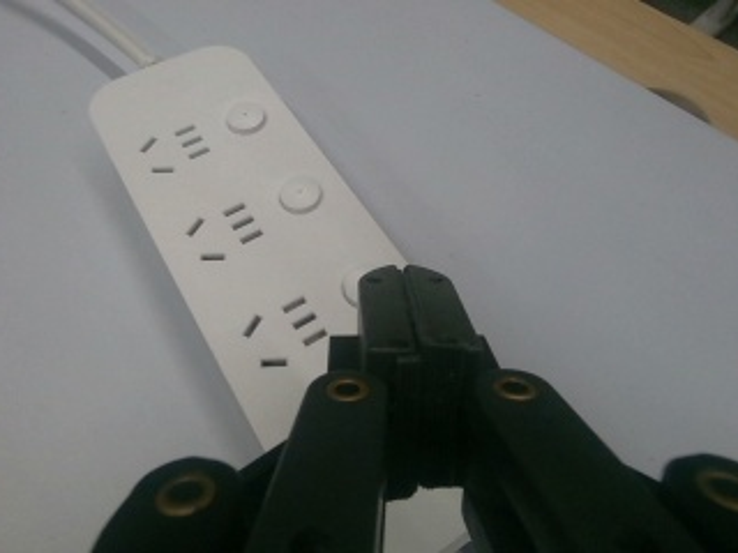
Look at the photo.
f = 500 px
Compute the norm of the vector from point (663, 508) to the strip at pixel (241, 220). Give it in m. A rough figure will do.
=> approx 0.14 meters
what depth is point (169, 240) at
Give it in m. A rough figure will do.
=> 0.16 meters from the camera.
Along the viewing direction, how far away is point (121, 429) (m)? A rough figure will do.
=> 0.16 meters, roughly.
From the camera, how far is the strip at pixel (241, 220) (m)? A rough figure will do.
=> That's 0.17 meters.
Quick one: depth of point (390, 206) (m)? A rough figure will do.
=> It's about 0.21 meters away.
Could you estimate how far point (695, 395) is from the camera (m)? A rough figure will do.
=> The depth is 0.18 meters.
